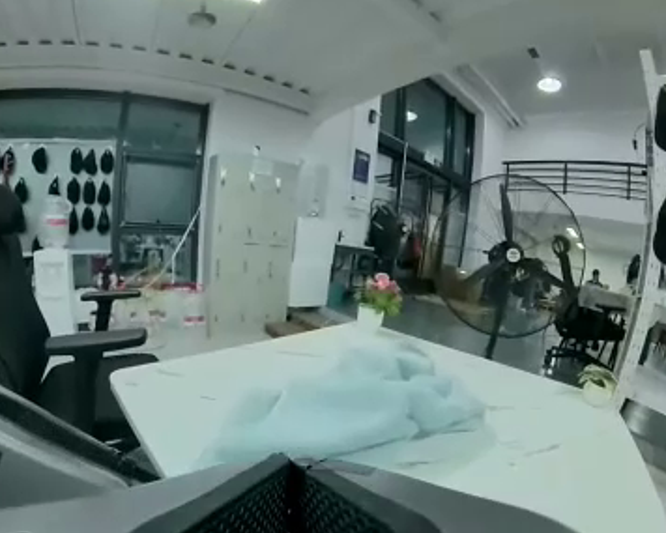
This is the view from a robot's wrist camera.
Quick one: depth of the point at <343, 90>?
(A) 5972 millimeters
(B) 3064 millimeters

(B)

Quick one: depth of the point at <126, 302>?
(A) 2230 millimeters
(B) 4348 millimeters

(A)

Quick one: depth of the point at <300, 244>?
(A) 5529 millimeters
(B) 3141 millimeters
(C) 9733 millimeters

(B)

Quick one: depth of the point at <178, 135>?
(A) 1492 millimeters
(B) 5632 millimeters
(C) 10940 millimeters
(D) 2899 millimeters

(D)

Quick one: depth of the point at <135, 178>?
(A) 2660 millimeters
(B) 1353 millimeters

(A)

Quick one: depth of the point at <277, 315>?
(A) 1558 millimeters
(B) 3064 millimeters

(B)

